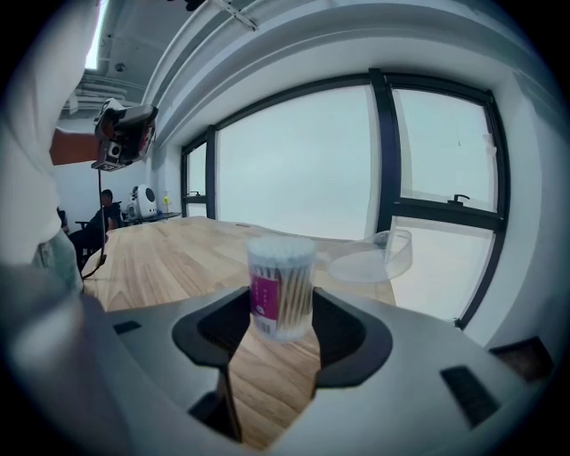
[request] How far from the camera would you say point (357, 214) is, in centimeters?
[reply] That's 79.6 cm.
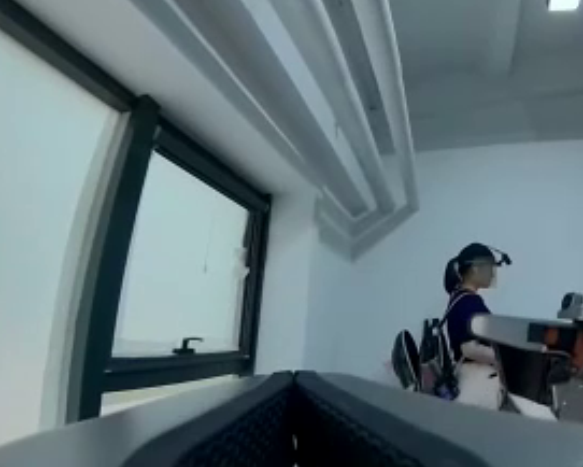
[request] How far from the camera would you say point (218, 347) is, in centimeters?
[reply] That's 144.9 cm.
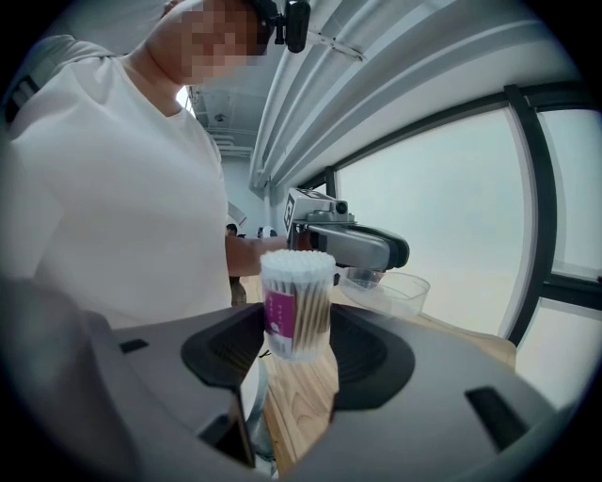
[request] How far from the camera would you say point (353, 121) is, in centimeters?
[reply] That's 78.3 cm.
